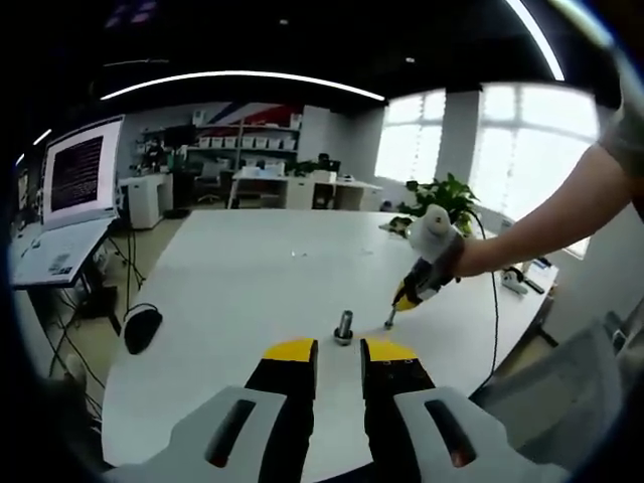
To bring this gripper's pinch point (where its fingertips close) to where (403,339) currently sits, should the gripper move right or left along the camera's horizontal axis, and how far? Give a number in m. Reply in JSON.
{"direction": "right", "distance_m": 0.134}

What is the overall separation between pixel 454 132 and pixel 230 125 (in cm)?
511.3

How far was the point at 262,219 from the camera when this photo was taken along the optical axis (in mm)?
974

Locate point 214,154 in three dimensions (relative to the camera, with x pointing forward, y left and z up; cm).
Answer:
(441.9, 313.7, 232.5)

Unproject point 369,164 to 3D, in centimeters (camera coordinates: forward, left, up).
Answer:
(470.4, -75.6, 189.7)

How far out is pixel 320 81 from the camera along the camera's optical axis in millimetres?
3239

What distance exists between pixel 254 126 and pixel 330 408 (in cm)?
589.6

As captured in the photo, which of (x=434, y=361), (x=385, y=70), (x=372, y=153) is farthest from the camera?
(x=372, y=153)

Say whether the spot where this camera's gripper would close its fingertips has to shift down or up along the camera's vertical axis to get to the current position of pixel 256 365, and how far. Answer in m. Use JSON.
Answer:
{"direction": "down", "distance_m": 0.141}

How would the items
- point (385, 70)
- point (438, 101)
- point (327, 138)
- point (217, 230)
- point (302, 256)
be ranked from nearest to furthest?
point (302, 256), point (217, 230), point (438, 101), point (385, 70), point (327, 138)

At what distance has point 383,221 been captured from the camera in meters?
1.278

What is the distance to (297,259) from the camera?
652 millimetres

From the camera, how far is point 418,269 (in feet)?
1.212

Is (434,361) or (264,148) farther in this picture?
(264,148)

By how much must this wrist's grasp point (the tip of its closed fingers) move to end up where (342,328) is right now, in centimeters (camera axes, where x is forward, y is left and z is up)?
(22.8, -1.1, -9.5)

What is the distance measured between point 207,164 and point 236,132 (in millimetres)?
1123

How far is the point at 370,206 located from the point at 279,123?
11.936ft

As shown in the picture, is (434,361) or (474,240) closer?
(474,240)

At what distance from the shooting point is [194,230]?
0.733 m

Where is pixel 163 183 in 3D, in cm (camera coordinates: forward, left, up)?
(279.0, 318.0, 112.9)

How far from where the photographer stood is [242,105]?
436.5 centimetres

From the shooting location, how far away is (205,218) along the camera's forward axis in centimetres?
88.6

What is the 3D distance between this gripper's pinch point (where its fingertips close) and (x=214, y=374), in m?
0.264

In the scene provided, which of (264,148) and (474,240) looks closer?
(474,240)

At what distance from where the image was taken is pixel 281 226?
923 millimetres

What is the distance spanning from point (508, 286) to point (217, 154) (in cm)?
589.8

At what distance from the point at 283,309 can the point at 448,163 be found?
120.26 inches
